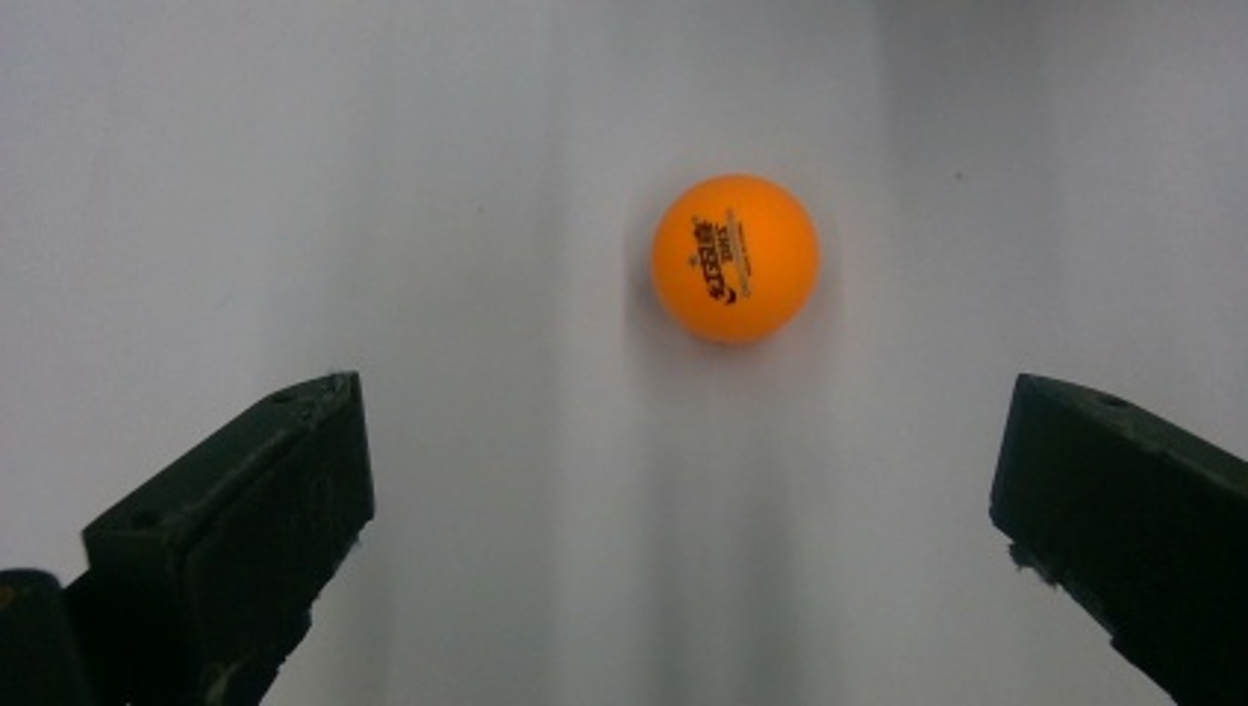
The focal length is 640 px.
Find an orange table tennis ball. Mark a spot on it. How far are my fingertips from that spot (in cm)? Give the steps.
Where the fingertips would meet: at (678, 395), depth ≈ 11.4 cm
Orange table tennis ball: at (734, 257), depth ≈ 14.1 cm
Forward = object depth - fingertip depth = 14.1 - 11.4 = 2.7 cm
Right of the fingertips ≈ 1.5 cm
Down from the fingertips ≈ -2.9 cm
Straight-line distance = √(forward² + right² + down²) = √(2.7² + 1.5² + (-2.9)²) = 4.2 cm
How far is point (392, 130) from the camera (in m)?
0.210
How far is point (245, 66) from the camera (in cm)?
22.4
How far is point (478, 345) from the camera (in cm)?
19.1
